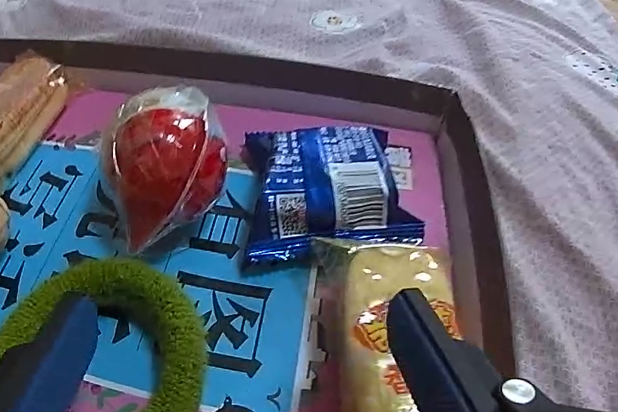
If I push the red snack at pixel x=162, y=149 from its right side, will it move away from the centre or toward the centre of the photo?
away from the centre
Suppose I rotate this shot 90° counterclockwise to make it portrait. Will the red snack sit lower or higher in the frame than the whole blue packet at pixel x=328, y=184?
lower
